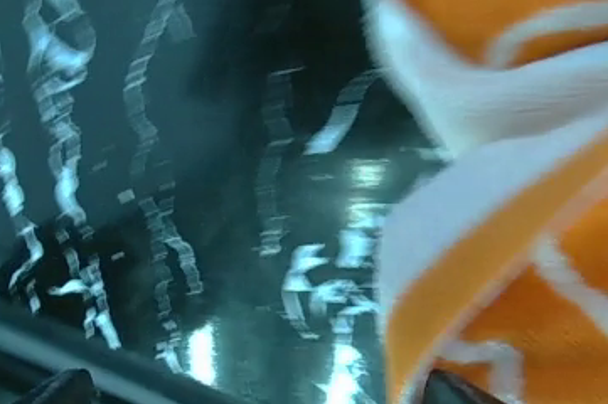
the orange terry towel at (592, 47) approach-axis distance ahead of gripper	0.056 m.
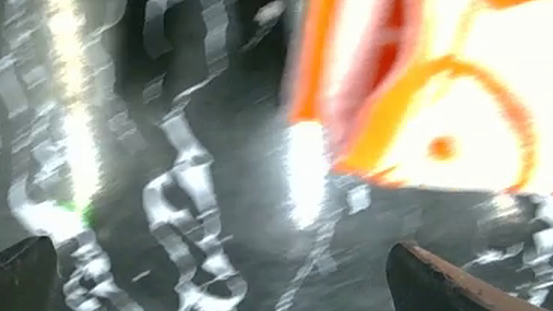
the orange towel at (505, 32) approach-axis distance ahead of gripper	0.092 m.
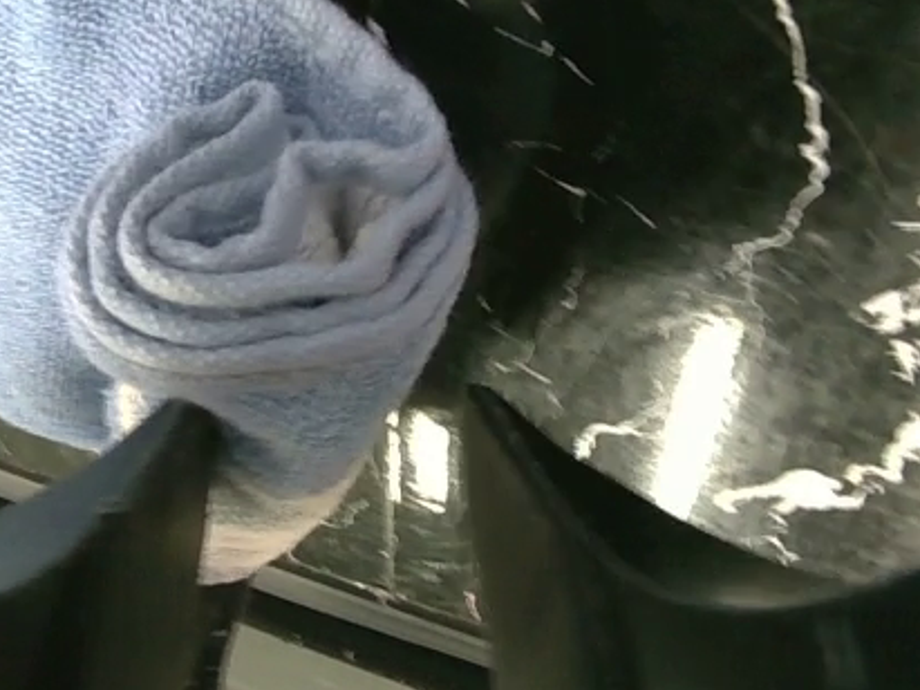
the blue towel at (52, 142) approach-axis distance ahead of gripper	0.035 m.
